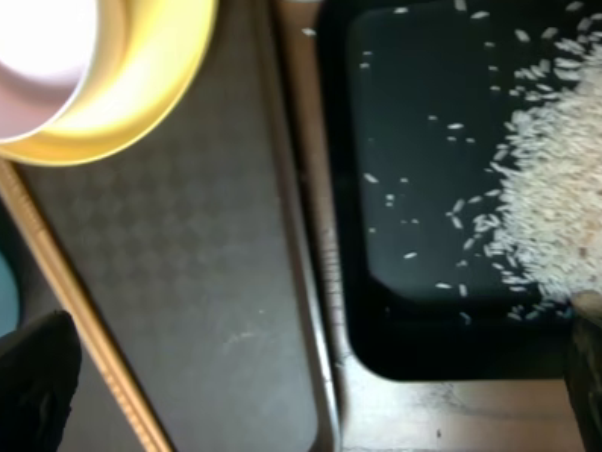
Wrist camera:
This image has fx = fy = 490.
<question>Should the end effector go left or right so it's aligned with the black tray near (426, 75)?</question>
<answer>Right</answer>
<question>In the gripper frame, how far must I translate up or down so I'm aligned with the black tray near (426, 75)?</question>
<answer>0.6 inches up</answer>
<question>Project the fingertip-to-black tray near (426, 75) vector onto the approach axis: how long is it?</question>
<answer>6.9 inches</answer>
